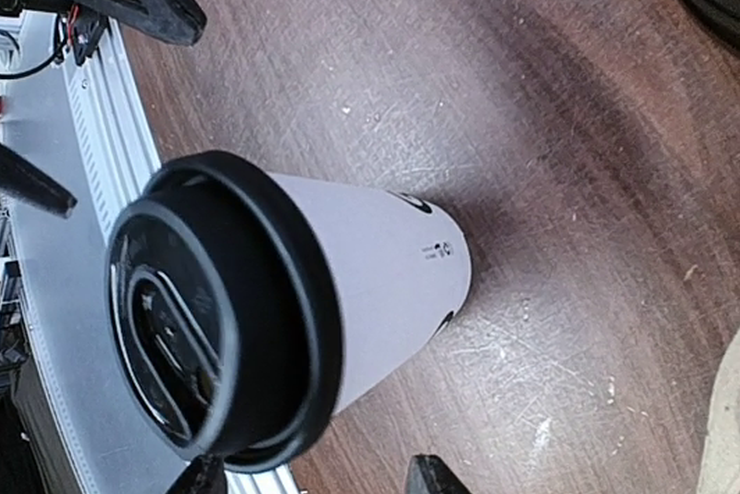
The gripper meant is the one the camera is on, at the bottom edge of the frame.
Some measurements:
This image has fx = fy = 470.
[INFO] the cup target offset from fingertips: 0.4 inches to the left, 1.4 inches up, 0.8 inches forward
